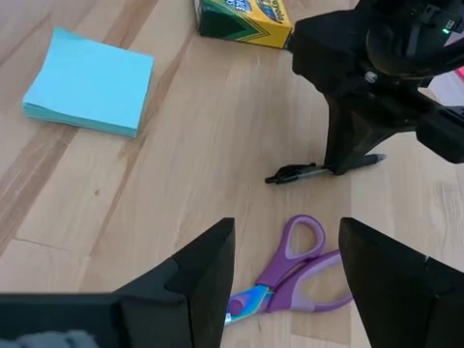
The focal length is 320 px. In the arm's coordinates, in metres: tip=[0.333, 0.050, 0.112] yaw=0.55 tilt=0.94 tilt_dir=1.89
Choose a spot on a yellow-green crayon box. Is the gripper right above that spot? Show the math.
Yellow-green crayon box: pixel (246, 20)
Where the gripper would land: (215, 294)
Offset right in the picture ≈ 0.005 m
Offset up in the picture ≈ 0.263 m
Picture right, in the arm's axes = (cos(yaw), sin(yaw)) = (cos(0.55), sin(0.55)) = (0.853, 0.523)
Picture up, in the arm's axes = (-sin(yaw), cos(yaw)) = (-0.523, 0.853)
Move = offset right × picture right + offset up × picture up = 0.005 × (0.853, 0.523) + 0.263 × (-0.523, 0.853) = (-0.133, 0.227) m
Target = tip + move = (0.333, 0.050) + (-0.133, 0.227) = (0.200, 0.277) m
Length of the move = √((-0.133)² + 0.227²) = 0.263 m
Lined up (within 0.02 m)? 0.263 ≥ 0.02, so no
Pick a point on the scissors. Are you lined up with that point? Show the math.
Scissors: pixel (275, 295)
Where the gripper would land: (215, 294)
Offset right in the picture ≈ 0.040 m
Offset up in the picture ≈ 0.001 m
Picture right, in the arm's axes = (cos(yaw), sin(yaw)) = (cos(0.55), sin(0.55)) = (0.853, 0.523)
Picture up, in the arm's axes = (-sin(yaw), cos(yaw)) = (-0.523, 0.853)
Move = offset right × picture right + offset up × picture up = 0.040 × (0.853, 0.523) + 0.001 × (-0.523, 0.853) = (0.034, 0.022) m
Target = tip + move = (0.333, 0.050) + (0.034, 0.022) = (0.367, 0.072) m
Length of the move = √(0.034² + 0.022²) = 0.040 m
Lined up (within 0.02 m)? 0.040 ≥ 0.02, so no
